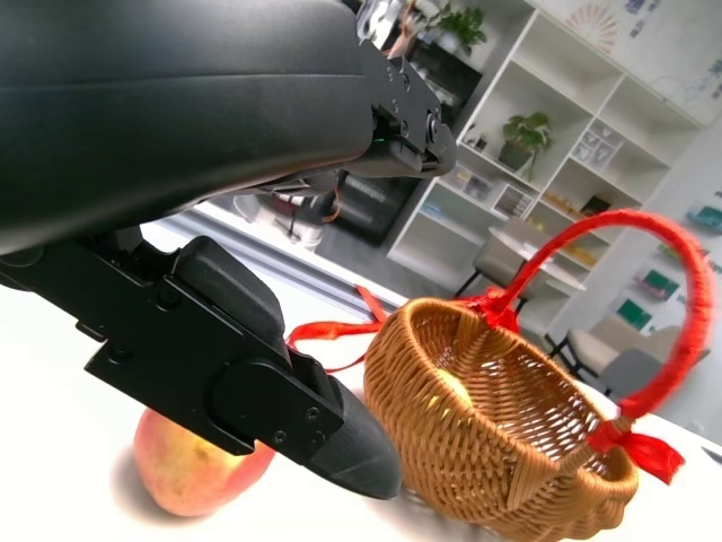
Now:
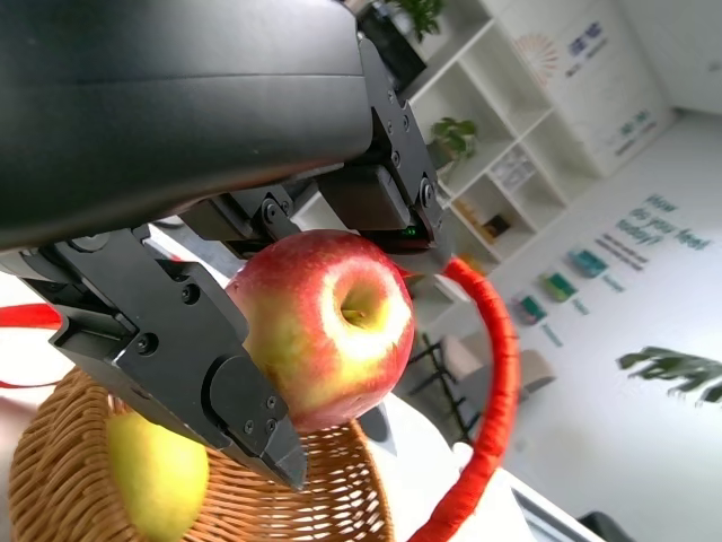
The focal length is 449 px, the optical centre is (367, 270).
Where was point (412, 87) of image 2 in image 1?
[473, 99]
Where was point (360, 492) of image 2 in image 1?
[577, 420]
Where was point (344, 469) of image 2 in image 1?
[556, 406]
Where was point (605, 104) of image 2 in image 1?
[684, 50]
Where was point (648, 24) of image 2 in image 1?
out of view
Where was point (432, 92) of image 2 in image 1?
[494, 96]
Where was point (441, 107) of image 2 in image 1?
[507, 108]
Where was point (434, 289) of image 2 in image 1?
[546, 287]
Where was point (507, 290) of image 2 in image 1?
[625, 271]
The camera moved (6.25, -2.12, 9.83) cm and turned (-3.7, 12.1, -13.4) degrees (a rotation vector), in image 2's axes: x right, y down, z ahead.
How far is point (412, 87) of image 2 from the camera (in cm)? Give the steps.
In image 1: (473, 99)
Lens distortion: small
Without the rotation = (473, 99) rotated by (3.7, -12.1, 13.4) degrees = (418, 90)
Parallax in x = 418 - 412 = 6 px, too small to triangulate
Depth ≈ 333.5 cm
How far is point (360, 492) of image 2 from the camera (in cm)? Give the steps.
In image 1: (577, 420)
Lens distortion: small
Without the rotation = (577, 420) rotated by (3.7, -12.1, 13.4) degrees = (435, 410)
Parallax in y = 410 - 492 = -82 px
Pixels from centre = 410 - 270 = 140 px
Depth = (focal length × move down - pixels from centre × move ahead) / parallax = (449 × (-2.12) - 140 × 9.83) / (-82) = (-951.88 - 1376.2) / (-82) = -2328.08 / (-82) = 28.4 cm
